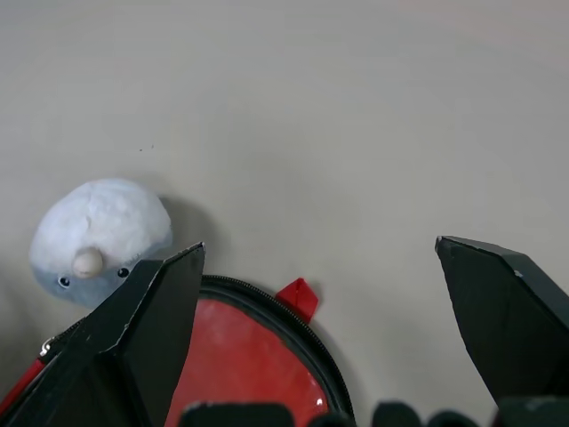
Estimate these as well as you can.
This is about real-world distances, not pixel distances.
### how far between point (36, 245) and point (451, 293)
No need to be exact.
Around 0.21 m.

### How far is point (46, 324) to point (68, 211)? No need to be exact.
approx 0.08 m

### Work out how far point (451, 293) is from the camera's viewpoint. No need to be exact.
0.09 m.

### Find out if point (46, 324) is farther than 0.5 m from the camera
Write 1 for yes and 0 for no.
0

